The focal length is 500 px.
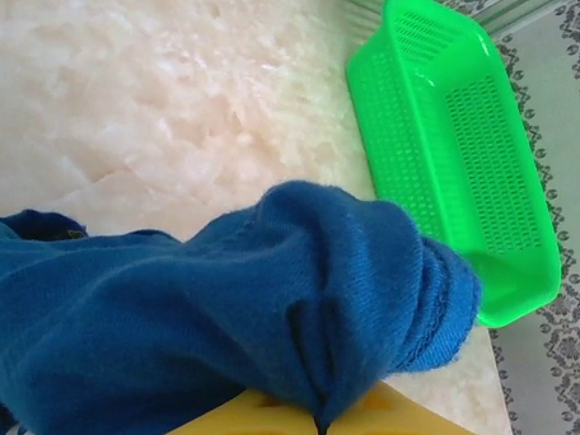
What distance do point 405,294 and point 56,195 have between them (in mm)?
324

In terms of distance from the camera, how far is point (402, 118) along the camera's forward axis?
51.2 cm

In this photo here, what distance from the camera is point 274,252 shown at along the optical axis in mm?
82

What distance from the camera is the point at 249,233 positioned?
0.095 meters

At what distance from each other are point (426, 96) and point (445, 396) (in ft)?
1.323

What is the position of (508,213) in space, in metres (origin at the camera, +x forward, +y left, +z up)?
(0.667, -0.298, 0.006)

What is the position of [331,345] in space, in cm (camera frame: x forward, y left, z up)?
(7.4, -0.6, -1.9)

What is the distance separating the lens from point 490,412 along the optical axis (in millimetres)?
611

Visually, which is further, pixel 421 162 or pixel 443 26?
pixel 443 26

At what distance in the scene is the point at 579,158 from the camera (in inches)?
25.30

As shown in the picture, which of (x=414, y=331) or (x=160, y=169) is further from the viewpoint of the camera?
(x=160, y=169)

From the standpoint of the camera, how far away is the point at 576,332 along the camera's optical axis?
2.114 feet

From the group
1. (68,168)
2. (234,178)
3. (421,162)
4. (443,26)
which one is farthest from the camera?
(443,26)

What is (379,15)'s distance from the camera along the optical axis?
2.234 feet

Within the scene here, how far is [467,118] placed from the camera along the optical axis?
2.332 feet

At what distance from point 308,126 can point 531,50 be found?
38.9 cm

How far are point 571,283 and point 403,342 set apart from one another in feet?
2.247

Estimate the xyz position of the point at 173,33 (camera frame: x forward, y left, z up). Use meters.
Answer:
(0.444, 0.101, 0.161)

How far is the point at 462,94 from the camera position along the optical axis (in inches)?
28.09

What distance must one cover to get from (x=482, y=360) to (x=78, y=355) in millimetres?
624

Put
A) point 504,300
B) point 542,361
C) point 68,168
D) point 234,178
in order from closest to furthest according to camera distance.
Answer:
point 68,168, point 234,178, point 504,300, point 542,361

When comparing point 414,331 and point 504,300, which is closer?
point 414,331

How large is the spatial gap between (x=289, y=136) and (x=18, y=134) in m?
0.245
